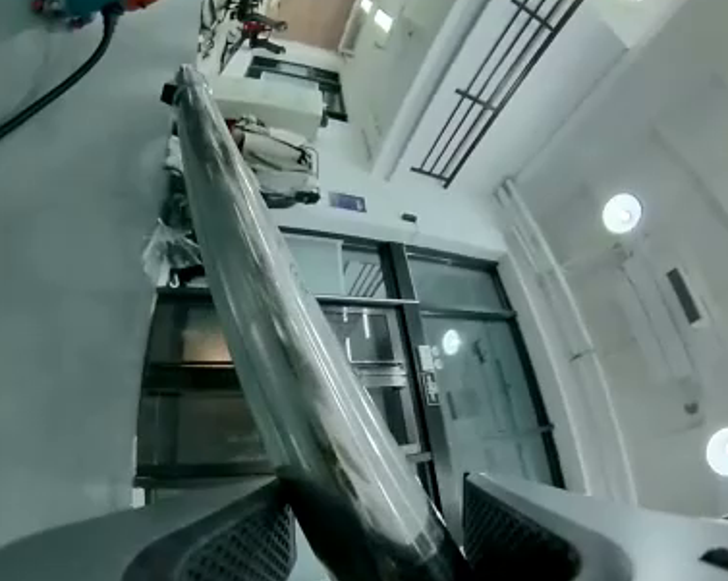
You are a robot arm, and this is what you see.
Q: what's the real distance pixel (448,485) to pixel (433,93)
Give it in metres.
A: roughly 4.401 metres
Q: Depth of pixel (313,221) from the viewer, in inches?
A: roughly 138.5 inches
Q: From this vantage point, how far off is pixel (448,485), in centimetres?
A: roughly 237.8 centimetres
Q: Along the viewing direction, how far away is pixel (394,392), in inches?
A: roughly 111.3 inches
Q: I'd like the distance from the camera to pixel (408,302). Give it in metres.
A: roughly 3.445 metres
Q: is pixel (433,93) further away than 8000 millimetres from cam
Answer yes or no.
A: no
